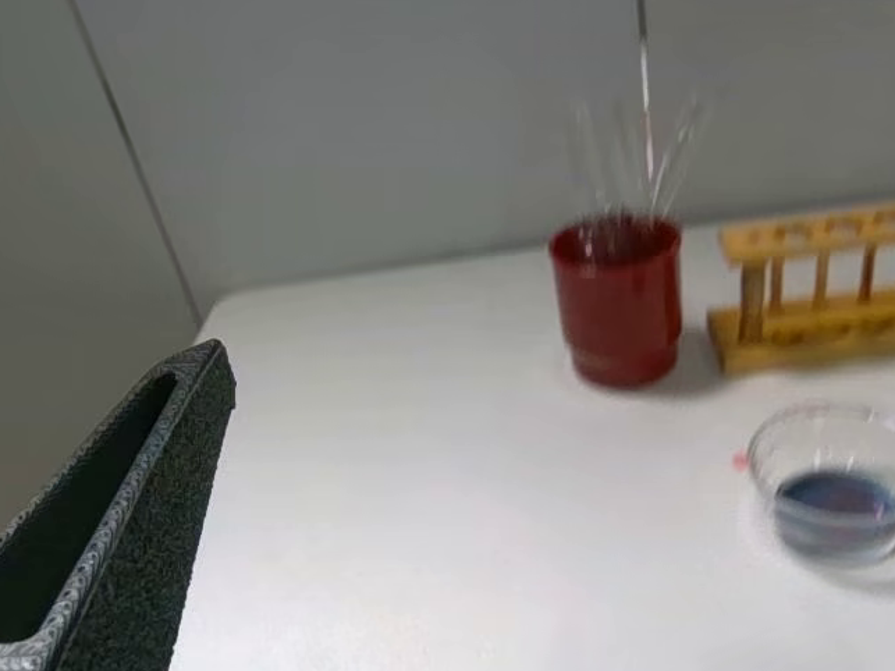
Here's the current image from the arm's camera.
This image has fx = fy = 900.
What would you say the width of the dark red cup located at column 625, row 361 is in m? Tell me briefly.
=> About 0.073 m.
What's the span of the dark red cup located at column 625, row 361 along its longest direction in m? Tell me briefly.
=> Best guess, 0.109 m.
